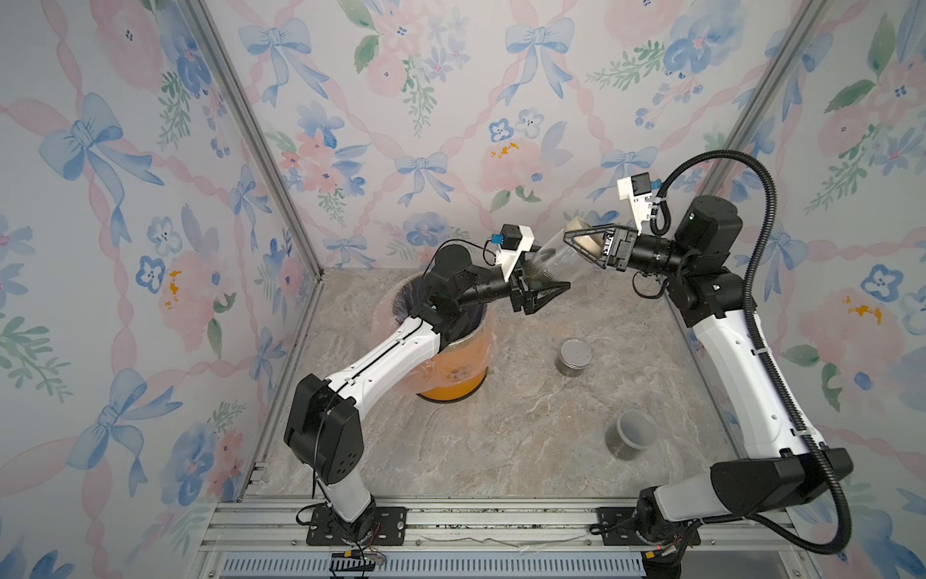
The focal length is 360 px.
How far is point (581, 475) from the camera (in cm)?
82.6
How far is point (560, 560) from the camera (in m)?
0.72
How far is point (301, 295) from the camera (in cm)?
118.1
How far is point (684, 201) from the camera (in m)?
1.05
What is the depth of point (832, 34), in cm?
68.8
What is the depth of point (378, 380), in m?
0.49
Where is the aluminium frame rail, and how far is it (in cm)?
(434, 542), 74.4 cm
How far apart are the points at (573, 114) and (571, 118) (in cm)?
1.1
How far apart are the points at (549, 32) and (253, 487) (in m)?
1.20
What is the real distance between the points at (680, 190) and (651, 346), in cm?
45.5
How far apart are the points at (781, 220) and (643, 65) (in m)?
0.46
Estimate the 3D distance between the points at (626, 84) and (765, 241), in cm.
58.7
